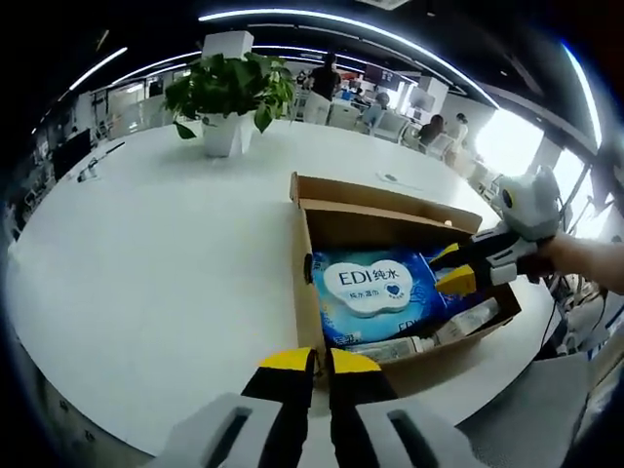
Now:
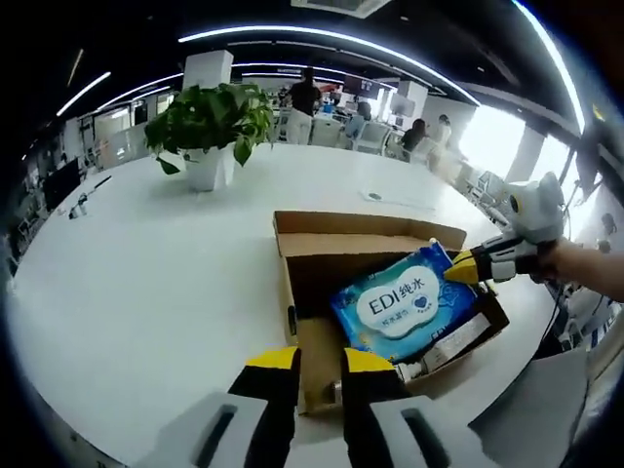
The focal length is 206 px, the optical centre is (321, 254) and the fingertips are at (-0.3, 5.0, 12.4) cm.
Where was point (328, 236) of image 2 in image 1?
[345, 204]
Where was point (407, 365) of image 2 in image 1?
[420, 339]
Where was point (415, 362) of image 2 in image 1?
[428, 337]
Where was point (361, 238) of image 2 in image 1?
[378, 210]
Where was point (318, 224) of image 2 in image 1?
[336, 192]
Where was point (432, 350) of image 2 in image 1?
[447, 325]
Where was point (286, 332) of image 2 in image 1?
[297, 294]
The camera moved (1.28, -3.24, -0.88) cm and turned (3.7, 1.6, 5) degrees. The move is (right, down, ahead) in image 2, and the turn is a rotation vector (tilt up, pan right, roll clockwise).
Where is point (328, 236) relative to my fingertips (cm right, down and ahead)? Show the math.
Match in image 1: (345, 204)
Lens distortion: small
Corrected for the turn = (345, 204) rotated by (-3.7, -1.6, -5) degrees = (335, 216)
Shift in y = 216 − 236 = -20 px
Pixels from centre = 216 − 254 = -38 px
Depth = (focal length × move down − pixels from centre × move ahead) ÷ shift = (206 × (-3.24) − (-38) × (-0.88)) ÷ (-20) = (-667.44 − 33.44) ÷ (-20) = -700.88 ÷ (-20) = 35.0 cm
Right of the camera ≈ 1.0 cm
Down from the camera ≈ -3.1 cm
From the fingertips = (right, down, depth) − fingertips = (1.0, -3.1, 35.0) − (-0.3, 5.0, 12.4) = (1.3, -8.1, 22.6) cm
Is that point where the fingertips would close? no
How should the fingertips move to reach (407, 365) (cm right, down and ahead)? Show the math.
Match in image 1: (420, 339)
Lens distortion: too large to triangulate
Depth by eye ≈ 20.6 cm
Right of the camera ≈ 10.2 cm
Down from the camera ≈ 13.3 cm
From the fingertips = (right, down, depth) − fingertips = (10.2, 13.3, 20.6) − (-0.3, 5.0, 12.4) = (10.5, 8.3, 8.2) cm
Is that point where the fingertips would close? no
